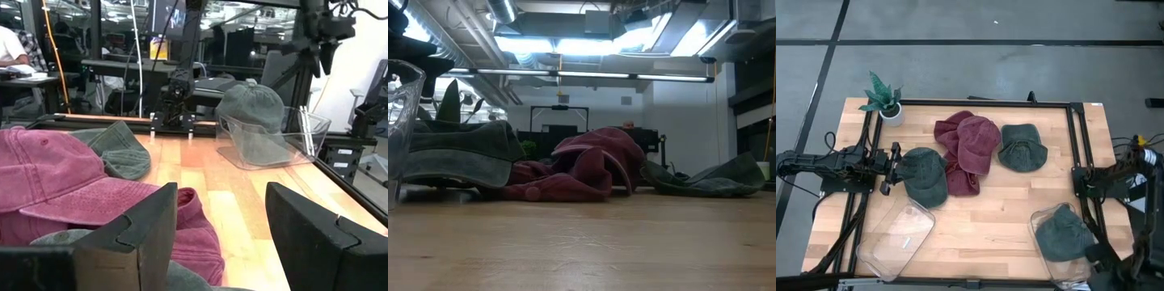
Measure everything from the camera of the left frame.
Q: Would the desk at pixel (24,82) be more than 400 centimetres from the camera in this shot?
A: Nope.
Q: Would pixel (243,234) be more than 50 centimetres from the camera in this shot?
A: Nope.
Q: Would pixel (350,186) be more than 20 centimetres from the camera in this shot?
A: Yep.
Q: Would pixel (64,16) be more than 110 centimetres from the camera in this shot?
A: Yep.
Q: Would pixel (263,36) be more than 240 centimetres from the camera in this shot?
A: Yep.
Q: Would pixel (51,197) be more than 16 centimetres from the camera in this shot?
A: Yep.
